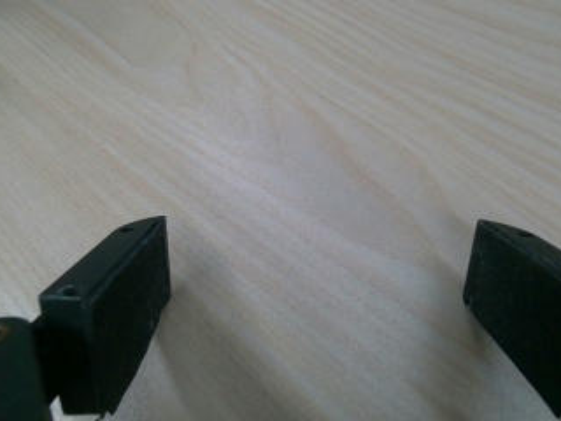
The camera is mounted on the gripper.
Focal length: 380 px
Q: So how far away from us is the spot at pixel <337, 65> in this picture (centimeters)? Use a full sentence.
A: From the lens, the spot at pixel <337, 65> is about 14.6 cm away.
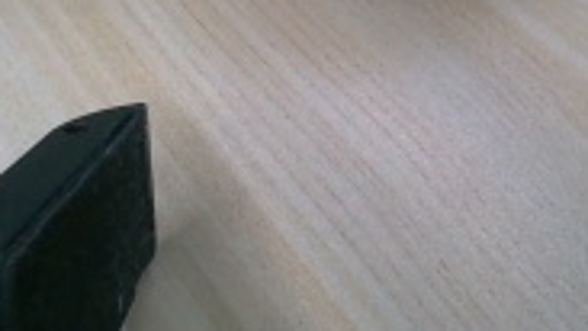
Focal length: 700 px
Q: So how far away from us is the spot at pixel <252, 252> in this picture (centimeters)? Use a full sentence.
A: From the lens, the spot at pixel <252, 252> is about 10.5 cm away.
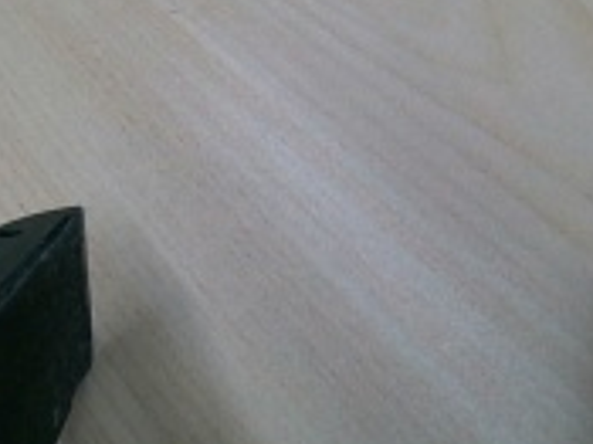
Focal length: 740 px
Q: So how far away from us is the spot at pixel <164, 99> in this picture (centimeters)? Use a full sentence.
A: From the lens, the spot at pixel <164, 99> is about 12.5 cm away.
